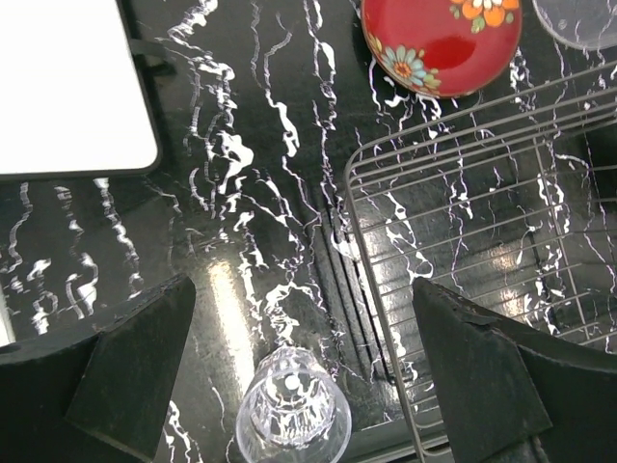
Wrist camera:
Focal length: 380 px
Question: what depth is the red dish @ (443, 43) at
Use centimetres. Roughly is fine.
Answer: 37 centimetres.

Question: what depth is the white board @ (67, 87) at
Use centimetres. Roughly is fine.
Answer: 27 centimetres.

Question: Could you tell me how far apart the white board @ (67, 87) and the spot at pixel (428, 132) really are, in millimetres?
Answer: 310 millimetres.

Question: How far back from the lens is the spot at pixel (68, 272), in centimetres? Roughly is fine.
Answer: 34 centimetres.

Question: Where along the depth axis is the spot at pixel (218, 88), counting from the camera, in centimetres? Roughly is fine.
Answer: 35 centimetres.

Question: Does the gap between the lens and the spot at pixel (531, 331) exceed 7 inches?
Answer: No.

